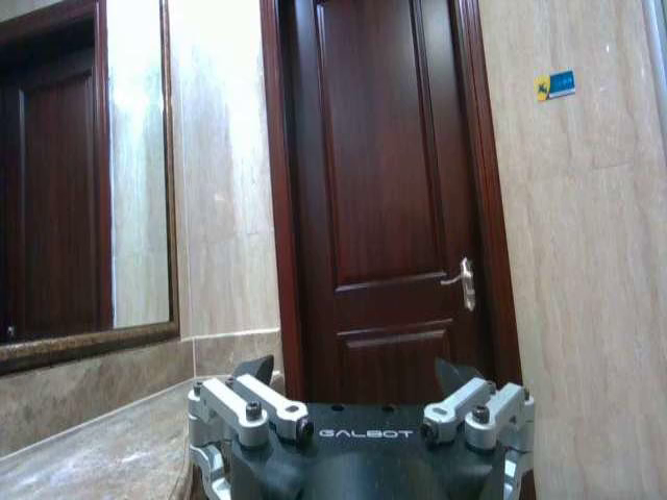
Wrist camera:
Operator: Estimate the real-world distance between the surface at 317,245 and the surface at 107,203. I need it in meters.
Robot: 0.920 meters
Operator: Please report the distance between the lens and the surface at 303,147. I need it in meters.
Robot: 1.434 meters
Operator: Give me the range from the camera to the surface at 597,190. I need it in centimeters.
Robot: 112.7 centimeters
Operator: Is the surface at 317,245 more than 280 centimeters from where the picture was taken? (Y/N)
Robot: N
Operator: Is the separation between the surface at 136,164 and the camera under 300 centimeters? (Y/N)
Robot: Y
